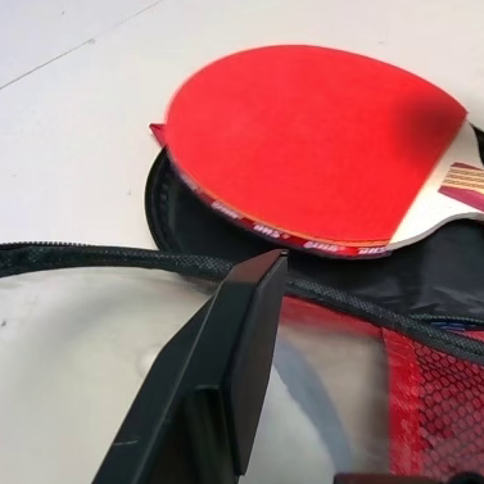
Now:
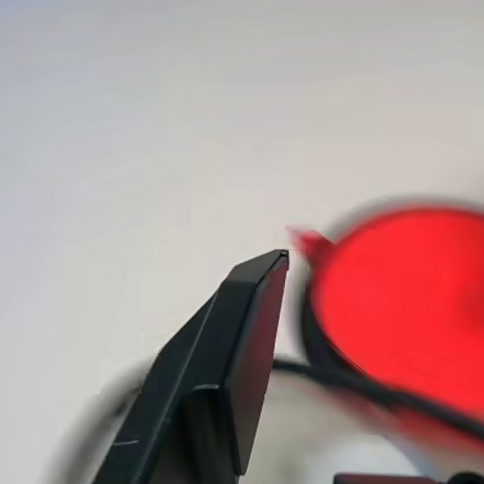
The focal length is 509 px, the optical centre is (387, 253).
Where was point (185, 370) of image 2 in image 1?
on the gripper
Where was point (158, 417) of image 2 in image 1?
on the gripper
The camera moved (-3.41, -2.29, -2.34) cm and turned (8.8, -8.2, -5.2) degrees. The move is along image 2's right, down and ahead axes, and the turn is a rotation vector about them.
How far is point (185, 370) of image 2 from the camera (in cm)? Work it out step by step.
Same point in image 1: it moves with the camera, so can't triangulate
Estimated depth ≈ 8.0 cm
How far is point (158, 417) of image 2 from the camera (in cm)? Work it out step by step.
Same point in image 1: it moves with the camera, so can't triangulate
Estimated depth ≈ 7.2 cm
